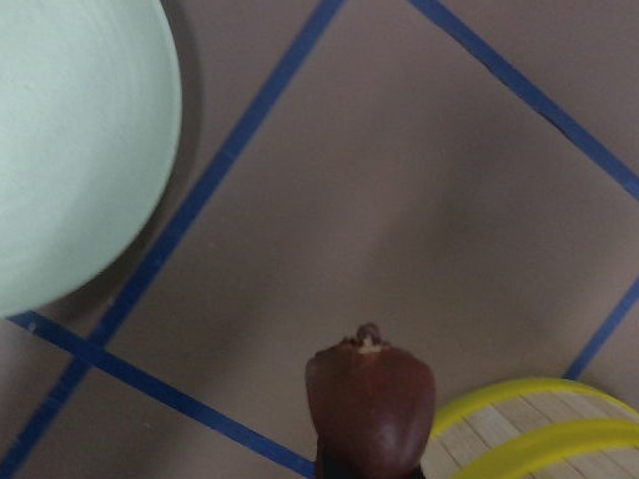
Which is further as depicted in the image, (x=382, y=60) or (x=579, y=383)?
(x=579, y=383)

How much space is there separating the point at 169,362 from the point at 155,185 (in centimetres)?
9.7

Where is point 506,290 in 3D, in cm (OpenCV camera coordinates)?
(10.6, 2.9, 32.7)

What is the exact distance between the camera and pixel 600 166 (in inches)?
12.76

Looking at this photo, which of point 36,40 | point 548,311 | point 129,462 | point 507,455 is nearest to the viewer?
point 36,40

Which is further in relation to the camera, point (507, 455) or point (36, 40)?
point (507, 455)

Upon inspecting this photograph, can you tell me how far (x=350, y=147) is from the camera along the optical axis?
11.65 inches

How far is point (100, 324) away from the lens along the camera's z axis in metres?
0.289

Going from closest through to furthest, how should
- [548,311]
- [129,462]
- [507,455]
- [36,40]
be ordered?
[36,40], [507,455], [129,462], [548,311]

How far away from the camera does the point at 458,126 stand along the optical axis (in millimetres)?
305

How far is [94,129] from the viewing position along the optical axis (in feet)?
0.880

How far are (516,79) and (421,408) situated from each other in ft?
0.733

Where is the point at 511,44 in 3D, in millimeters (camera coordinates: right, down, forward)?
(100, -102, 302)

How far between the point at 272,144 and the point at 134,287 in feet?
0.327

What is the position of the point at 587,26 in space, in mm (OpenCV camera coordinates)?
(142, -113, 307)

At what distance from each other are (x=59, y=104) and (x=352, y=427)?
0.209 meters

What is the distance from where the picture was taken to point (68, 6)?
0.257 metres

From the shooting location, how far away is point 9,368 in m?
0.284

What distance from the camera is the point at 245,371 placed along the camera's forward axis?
307 millimetres

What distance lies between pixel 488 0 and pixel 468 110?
0.181 ft

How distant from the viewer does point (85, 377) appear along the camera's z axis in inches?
11.50

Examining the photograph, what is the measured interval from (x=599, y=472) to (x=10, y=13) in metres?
0.329

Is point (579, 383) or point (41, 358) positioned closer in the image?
point (41, 358)
